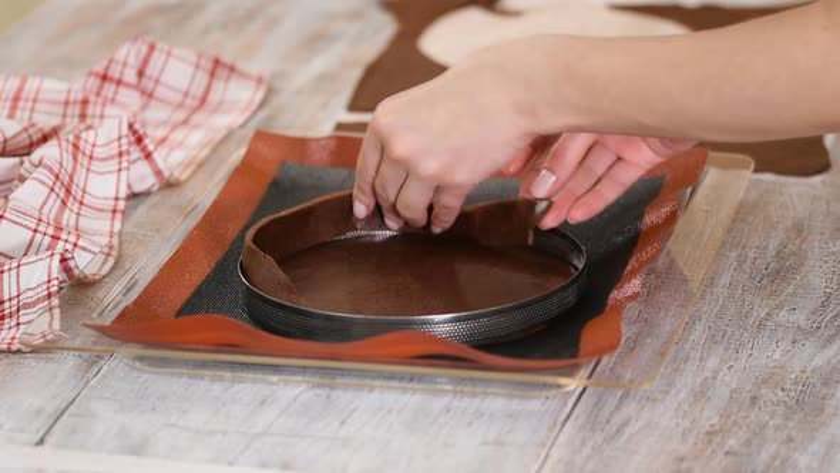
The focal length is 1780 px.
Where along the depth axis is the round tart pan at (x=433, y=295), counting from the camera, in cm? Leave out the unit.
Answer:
101.6
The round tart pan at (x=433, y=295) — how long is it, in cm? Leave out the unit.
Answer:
20.0
